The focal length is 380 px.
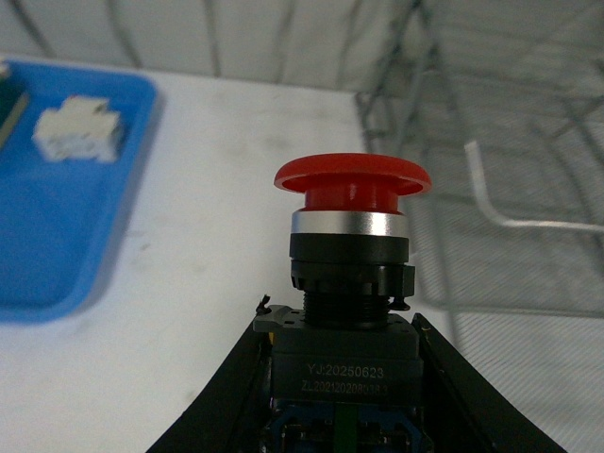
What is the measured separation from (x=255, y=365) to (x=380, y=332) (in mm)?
25

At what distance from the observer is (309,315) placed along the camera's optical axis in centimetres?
8.0

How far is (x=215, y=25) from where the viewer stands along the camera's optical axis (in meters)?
0.456

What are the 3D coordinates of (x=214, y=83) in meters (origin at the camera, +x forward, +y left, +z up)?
(0.551, 0.128, 0.218)

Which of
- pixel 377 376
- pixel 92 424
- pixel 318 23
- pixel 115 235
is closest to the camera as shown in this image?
pixel 377 376

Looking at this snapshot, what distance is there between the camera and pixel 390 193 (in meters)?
0.079

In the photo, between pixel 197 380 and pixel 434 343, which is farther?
pixel 197 380

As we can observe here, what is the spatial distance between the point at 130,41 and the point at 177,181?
200mm

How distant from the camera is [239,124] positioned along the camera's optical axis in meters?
0.509

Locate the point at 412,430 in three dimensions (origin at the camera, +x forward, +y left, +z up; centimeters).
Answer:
(7.2, -2.1, -3.8)

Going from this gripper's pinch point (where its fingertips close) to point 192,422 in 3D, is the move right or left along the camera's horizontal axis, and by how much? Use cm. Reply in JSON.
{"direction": "left", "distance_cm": 2.7}

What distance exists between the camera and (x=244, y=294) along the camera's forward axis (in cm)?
36.8

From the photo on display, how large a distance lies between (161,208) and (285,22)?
0.267m

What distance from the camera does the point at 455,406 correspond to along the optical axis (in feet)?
0.223

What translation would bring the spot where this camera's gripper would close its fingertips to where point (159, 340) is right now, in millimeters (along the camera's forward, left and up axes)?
(228, 134, -74)

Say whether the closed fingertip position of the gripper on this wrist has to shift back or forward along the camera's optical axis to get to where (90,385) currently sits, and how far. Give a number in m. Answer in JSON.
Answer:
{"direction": "forward", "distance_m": 0.199}

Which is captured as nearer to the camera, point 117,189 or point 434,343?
point 434,343

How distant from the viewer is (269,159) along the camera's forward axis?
1.563ft

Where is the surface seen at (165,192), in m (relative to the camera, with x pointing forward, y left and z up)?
(0.422, 0.153, 0.045)

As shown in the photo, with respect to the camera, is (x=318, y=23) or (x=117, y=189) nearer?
(x=117, y=189)

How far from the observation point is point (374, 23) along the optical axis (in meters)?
0.450

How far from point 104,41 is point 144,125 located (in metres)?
0.135

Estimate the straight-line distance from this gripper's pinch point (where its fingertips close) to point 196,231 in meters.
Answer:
0.323

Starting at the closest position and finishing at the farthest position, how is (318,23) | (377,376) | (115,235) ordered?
(377,376), (115,235), (318,23)

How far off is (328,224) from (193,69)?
51.1 cm

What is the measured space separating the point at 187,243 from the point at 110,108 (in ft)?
0.743

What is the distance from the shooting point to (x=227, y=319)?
35.1cm
